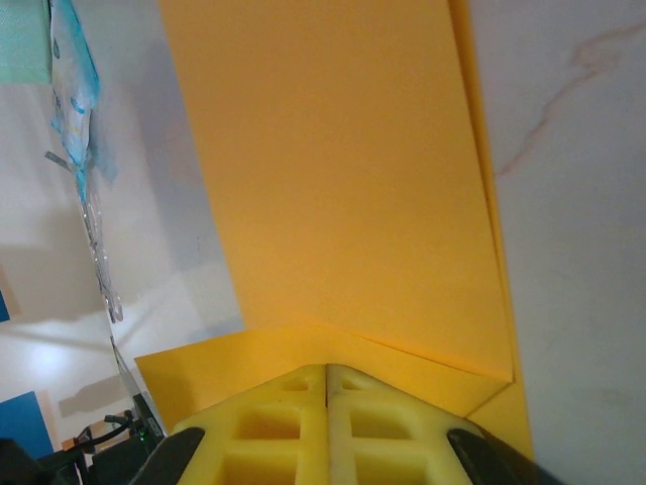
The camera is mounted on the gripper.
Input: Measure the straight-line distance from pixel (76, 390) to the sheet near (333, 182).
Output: 766 millimeters
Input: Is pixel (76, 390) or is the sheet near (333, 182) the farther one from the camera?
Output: pixel (76, 390)
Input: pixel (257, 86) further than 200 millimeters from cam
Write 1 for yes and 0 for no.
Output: 0
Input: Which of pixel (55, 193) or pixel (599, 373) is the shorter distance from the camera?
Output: pixel (599, 373)
